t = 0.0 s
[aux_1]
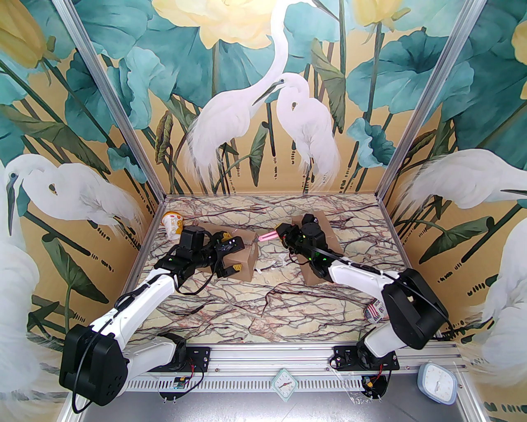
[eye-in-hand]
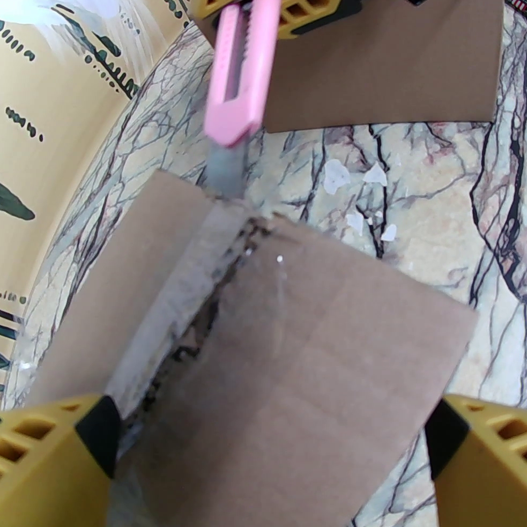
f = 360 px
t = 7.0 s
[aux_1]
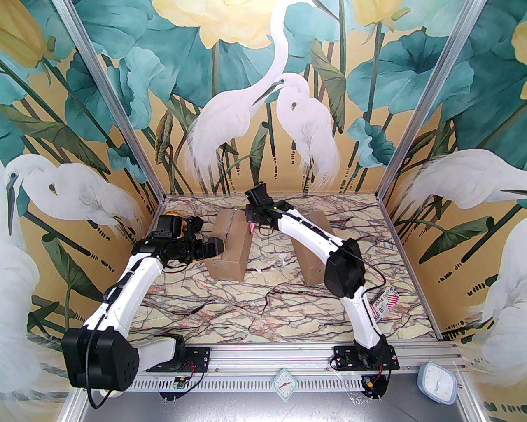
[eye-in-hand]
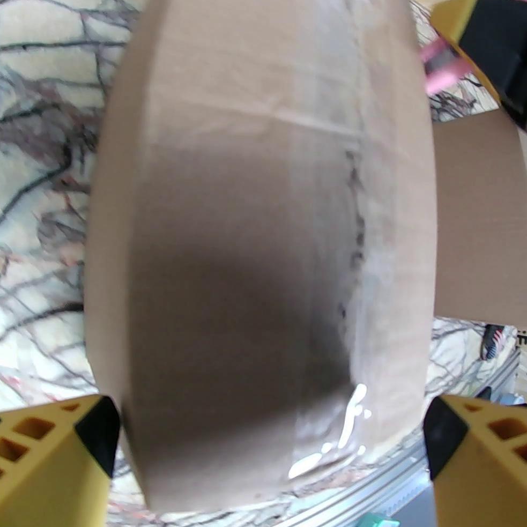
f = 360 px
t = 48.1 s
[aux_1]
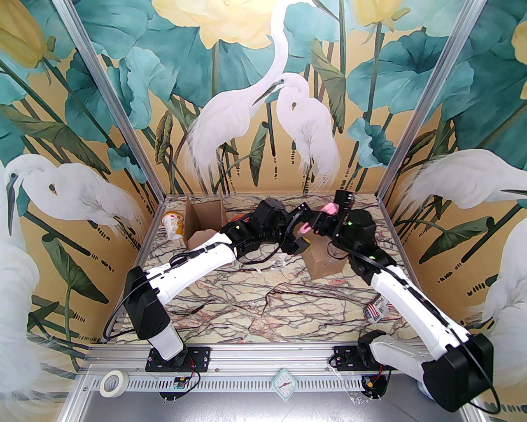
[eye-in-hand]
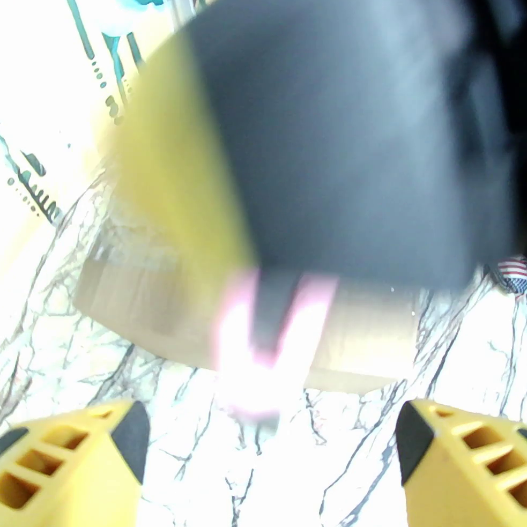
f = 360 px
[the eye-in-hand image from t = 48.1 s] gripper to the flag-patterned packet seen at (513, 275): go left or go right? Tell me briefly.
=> Hmm, right.
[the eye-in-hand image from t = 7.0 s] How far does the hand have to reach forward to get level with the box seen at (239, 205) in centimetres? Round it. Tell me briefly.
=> Something like 2 cm.
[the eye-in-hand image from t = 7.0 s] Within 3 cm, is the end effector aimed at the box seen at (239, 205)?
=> Nope.
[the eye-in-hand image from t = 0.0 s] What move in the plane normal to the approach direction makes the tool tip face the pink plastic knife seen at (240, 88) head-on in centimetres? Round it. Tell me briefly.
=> Jog 0 cm to the left and 8 cm up.
